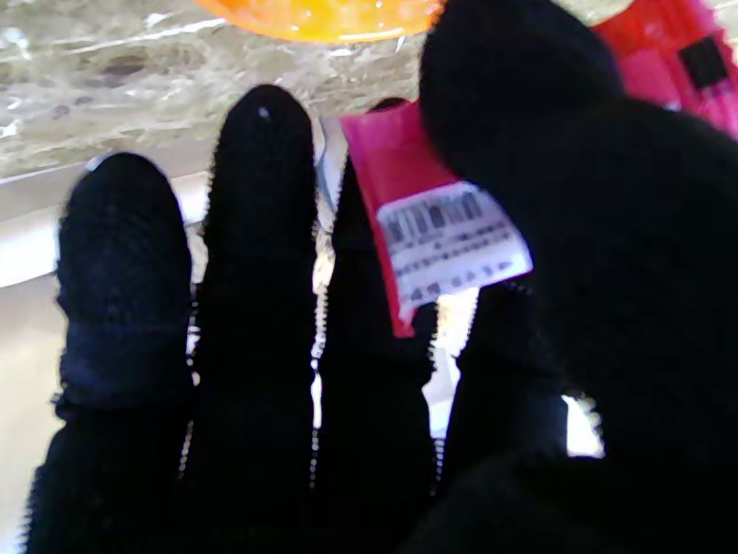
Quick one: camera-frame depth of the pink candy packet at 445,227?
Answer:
8.5 centimetres
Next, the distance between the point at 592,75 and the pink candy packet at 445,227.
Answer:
3.0 centimetres
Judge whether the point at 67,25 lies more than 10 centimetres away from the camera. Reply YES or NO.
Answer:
YES
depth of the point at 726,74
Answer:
7.7 centimetres
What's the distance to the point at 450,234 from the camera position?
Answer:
8.5 centimetres
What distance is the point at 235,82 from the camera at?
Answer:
31.5 centimetres
